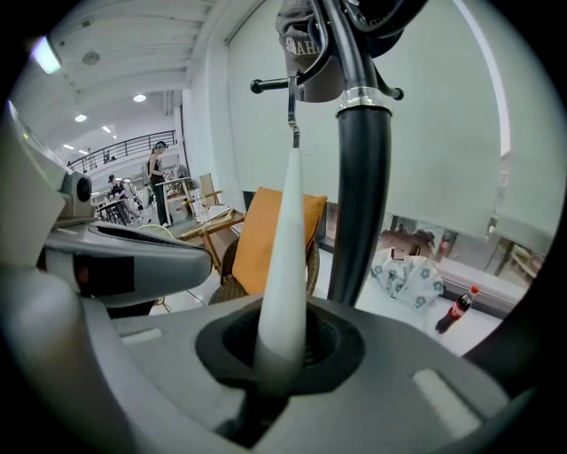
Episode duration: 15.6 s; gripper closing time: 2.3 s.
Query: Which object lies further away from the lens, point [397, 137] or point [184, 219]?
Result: Point [184, 219]
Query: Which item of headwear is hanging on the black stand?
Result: A grey cap
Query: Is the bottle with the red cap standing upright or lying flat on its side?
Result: Upright, though tilted in view
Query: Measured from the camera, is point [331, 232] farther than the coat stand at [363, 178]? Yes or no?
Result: Yes
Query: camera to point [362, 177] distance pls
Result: 10.3 cm
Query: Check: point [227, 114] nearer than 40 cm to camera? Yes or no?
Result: No
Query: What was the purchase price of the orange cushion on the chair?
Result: The photo cannot show this
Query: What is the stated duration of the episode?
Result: 15.6 s
